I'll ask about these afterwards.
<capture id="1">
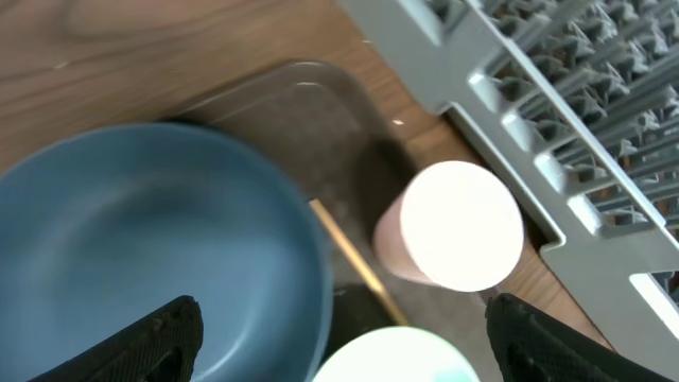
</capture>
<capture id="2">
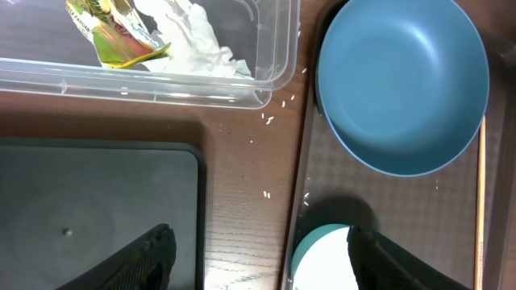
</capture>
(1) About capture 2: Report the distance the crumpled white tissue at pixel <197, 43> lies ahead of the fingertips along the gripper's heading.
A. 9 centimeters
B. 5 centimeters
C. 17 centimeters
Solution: C
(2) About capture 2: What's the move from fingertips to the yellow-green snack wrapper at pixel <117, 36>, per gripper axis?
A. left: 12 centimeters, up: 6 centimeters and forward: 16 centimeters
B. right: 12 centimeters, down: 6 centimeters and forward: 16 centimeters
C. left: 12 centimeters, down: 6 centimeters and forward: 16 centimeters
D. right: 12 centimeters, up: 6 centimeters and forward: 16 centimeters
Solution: A
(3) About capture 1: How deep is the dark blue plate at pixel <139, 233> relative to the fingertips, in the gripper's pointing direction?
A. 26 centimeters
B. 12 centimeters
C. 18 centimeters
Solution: B
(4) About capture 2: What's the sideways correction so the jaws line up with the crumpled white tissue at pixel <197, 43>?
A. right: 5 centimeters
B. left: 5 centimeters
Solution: B
